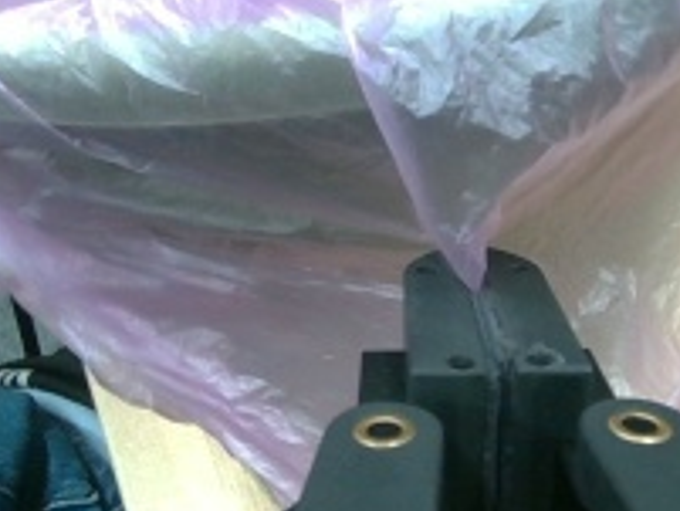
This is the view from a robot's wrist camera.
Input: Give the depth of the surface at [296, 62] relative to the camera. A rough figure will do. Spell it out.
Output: Ten centimetres.
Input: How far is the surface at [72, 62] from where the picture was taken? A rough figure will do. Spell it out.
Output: Ten centimetres.
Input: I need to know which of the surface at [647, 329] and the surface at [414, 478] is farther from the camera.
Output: The surface at [647, 329].
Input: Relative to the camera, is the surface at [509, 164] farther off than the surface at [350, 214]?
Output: No.
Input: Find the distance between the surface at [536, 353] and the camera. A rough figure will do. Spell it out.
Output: Eight centimetres.
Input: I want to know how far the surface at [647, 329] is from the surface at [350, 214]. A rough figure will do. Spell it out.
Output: Seven centimetres.
